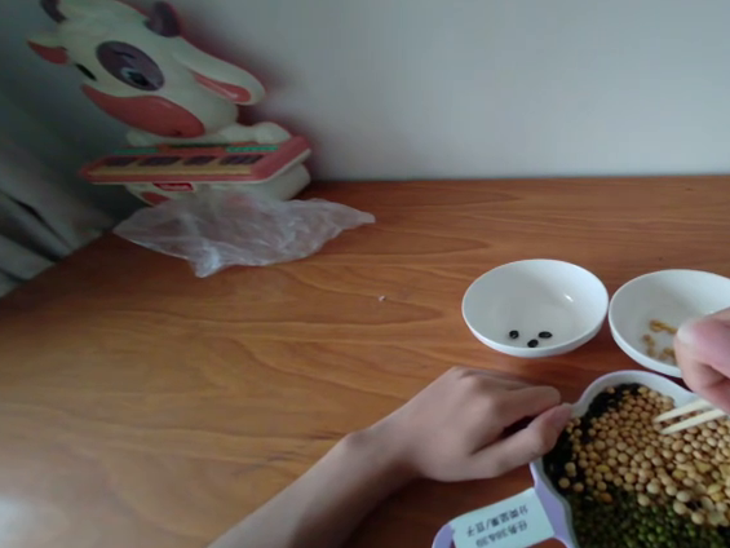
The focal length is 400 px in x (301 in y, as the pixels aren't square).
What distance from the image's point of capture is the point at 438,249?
479mm

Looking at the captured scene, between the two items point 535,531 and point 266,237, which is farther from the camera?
point 266,237

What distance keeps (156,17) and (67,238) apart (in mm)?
397

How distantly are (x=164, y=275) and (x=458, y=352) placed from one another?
419 millimetres

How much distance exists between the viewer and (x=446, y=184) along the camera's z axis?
60.7cm

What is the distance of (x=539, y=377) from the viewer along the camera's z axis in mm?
293

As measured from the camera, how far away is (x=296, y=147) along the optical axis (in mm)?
588

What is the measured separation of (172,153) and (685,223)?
2.190ft

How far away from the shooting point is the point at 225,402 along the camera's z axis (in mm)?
405

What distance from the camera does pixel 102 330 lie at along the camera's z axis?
22.59 inches

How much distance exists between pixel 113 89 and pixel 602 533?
72.8 cm

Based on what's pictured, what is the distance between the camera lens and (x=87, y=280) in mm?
679

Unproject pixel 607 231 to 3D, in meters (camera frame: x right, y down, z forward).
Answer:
(0.261, -0.064, 0.392)

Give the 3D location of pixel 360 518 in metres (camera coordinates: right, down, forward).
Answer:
(0.000, 0.192, 0.261)

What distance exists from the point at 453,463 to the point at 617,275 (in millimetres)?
265

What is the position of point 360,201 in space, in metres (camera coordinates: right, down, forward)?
(-0.003, -0.142, 0.638)

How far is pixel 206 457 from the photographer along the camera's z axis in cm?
36.8

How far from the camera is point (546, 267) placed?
312 mm

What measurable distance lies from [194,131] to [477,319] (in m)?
0.499
